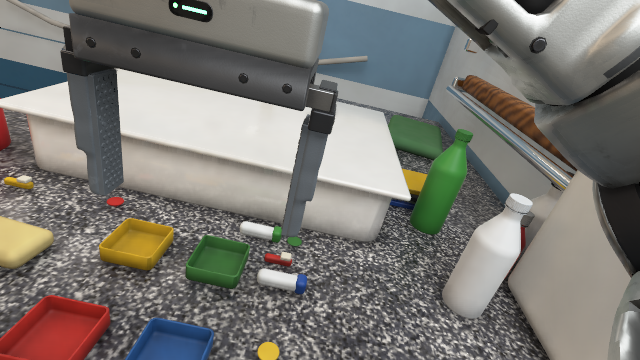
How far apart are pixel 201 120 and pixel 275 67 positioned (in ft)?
1.99

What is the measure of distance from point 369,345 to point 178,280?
29.7 cm

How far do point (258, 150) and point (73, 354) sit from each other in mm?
400

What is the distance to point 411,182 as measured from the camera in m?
0.86

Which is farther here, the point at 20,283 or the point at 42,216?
the point at 42,216

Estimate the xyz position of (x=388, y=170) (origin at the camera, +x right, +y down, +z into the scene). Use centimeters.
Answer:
(14.0, -1.9, 69.1)

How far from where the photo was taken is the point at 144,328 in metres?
0.40

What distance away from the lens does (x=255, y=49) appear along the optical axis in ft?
0.49

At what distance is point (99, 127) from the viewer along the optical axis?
0.620 feet

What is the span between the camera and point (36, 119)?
617mm

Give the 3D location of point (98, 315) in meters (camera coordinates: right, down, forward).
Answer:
(-0.276, 0.169, 0.420)

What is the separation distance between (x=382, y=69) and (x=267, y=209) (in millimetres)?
1509

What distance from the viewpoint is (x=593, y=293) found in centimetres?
46.1

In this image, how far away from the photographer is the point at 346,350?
46.4 centimetres

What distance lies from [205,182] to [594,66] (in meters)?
0.62

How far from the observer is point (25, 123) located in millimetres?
817

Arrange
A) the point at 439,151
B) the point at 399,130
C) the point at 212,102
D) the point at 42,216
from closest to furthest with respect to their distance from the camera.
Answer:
the point at 42,216 → the point at 212,102 → the point at 439,151 → the point at 399,130

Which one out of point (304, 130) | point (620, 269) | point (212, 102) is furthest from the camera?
point (212, 102)

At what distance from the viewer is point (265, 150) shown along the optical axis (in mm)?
648

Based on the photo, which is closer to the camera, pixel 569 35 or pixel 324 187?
pixel 569 35

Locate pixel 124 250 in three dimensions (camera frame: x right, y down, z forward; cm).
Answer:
(-30.8, 11.1, 53.1)

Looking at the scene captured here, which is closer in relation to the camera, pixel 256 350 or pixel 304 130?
pixel 304 130

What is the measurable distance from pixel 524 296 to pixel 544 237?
0.361 feet
